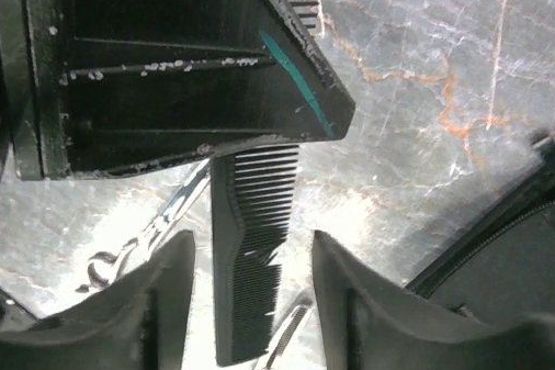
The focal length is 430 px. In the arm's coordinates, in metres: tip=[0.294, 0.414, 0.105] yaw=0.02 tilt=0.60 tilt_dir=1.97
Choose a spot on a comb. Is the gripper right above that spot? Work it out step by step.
Comb: at (252, 181)
Spot straight below the gripper: (253, 242)
Error right in the picture: about 0.002 m
Error up in the picture: about 0.025 m
Picture right, in the arm's axes = (cos(yaw), sin(yaw)) = (cos(0.02), sin(0.02)) = (1.000, 0.020)
Picture up, in the arm's axes = (-sin(yaw), cos(yaw)) = (-0.020, 1.000)
Move = error right * picture right + error up * picture up = 0.002 * (1.000, 0.020) + 0.025 * (-0.020, 1.000) = (0.002, 0.025) m
Goal = tip + move = (0.294, 0.414) + (0.002, 0.025) = (0.296, 0.439) m
Length of the move = sqrt(0.002^2 + 0.025^2) = 0.025 m
Lined up (within 0.02 m)? 0.025 >= 0.02, so no
